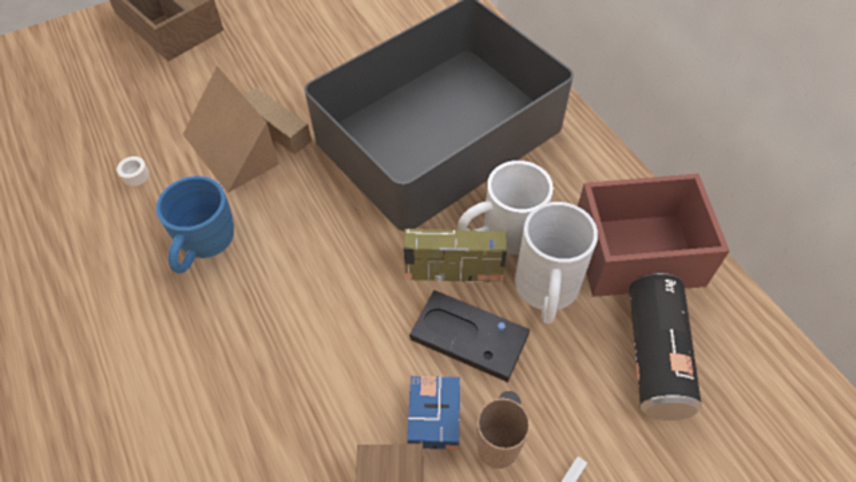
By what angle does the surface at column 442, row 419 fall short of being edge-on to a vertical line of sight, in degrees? 90
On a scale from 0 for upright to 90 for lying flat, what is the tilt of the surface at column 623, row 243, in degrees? 90
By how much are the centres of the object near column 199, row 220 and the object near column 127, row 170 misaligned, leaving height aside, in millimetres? 132
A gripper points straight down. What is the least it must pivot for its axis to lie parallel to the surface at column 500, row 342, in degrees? 90
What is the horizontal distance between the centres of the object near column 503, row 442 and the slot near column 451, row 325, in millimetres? 125
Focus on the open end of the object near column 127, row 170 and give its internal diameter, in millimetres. 22
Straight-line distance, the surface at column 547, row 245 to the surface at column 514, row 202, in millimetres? 74
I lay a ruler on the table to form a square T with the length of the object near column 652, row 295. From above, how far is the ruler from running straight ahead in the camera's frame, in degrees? 85
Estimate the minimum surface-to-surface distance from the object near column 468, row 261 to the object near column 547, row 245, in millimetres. 14
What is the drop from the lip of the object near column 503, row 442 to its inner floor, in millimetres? 62
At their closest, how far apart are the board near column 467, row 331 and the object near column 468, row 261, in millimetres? 17
